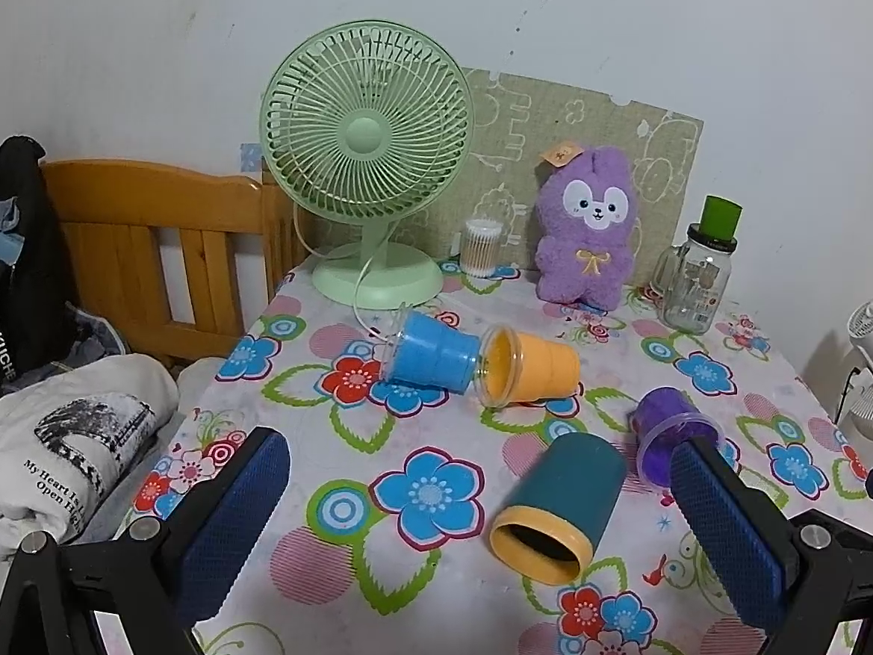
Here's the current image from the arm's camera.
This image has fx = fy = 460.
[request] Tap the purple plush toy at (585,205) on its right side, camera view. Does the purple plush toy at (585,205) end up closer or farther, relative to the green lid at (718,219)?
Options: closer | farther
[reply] farther
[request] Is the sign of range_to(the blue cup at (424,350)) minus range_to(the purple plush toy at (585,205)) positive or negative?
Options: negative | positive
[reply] negative
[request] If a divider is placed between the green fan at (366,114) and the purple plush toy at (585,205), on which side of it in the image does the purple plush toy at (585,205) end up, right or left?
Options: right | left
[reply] right
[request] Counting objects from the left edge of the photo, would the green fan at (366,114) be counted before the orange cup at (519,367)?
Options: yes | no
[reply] yes
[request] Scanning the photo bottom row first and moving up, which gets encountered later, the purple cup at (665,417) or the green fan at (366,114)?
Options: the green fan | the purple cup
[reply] the green fan
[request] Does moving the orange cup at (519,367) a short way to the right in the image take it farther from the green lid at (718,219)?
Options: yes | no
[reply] no
